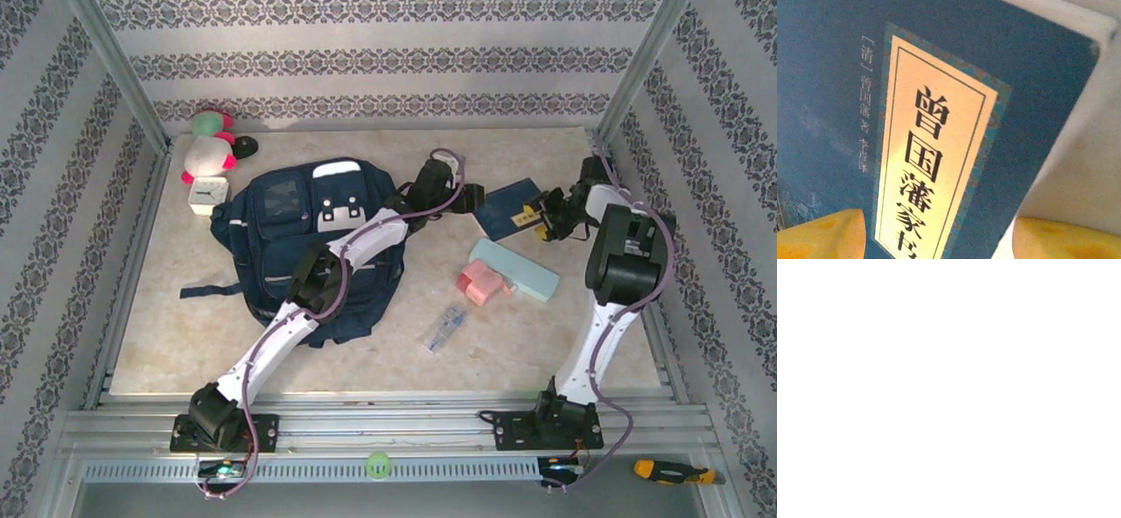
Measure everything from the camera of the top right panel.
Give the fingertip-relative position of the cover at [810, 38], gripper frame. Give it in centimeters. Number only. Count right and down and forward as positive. [-4.6, -4.9, +3.7]
